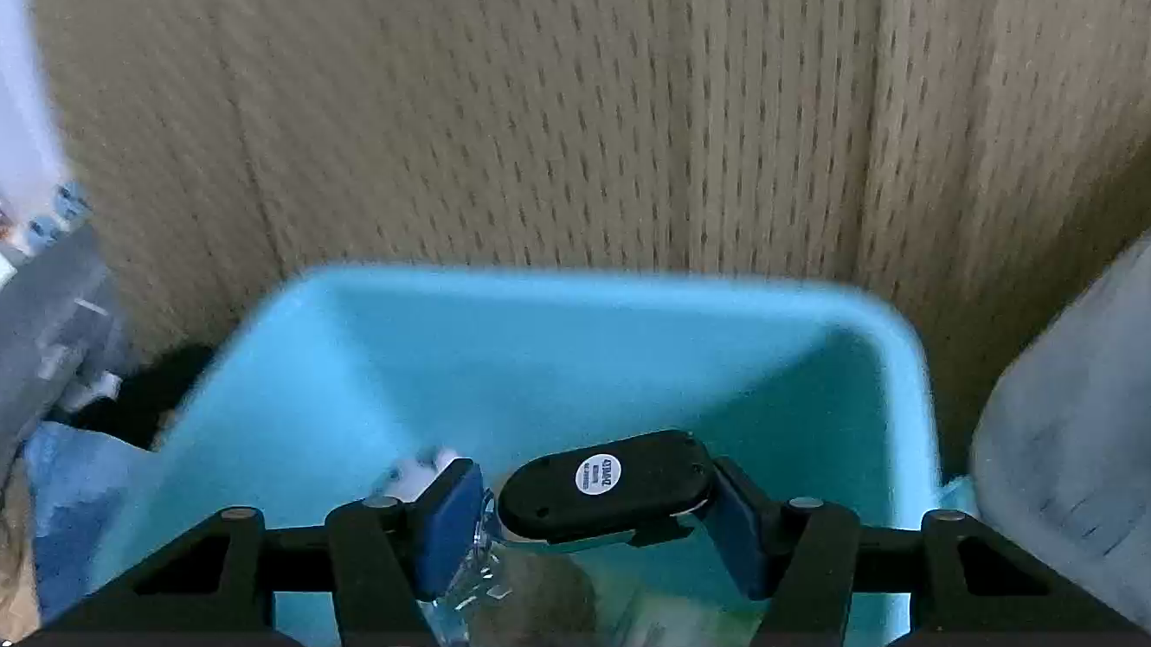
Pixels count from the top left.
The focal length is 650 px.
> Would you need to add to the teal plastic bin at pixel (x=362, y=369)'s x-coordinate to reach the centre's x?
yes
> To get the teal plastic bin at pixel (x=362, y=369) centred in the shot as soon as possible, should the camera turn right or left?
left
